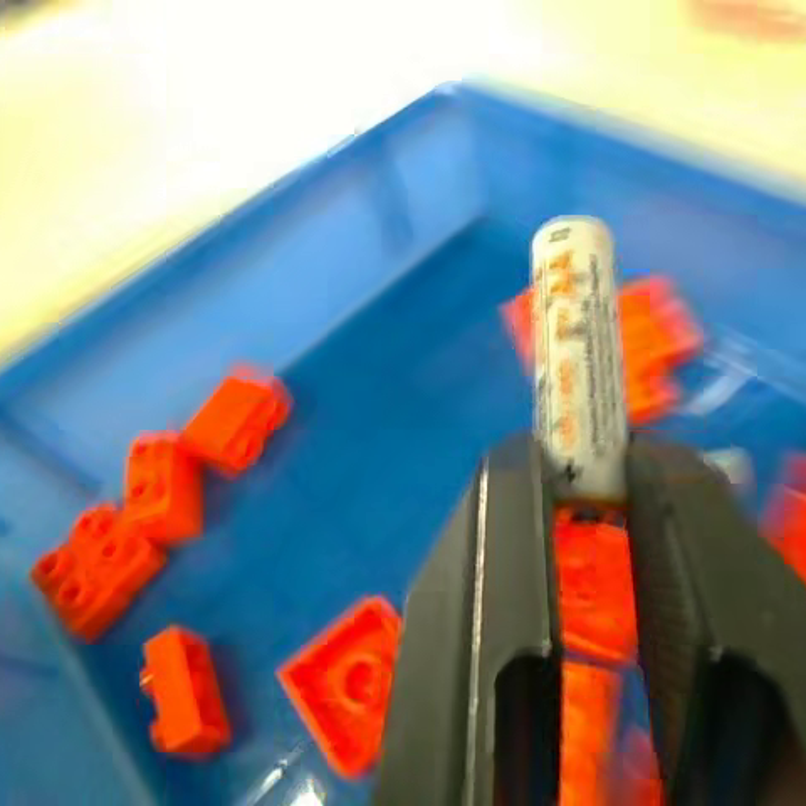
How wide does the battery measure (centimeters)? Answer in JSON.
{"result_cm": 1.3}
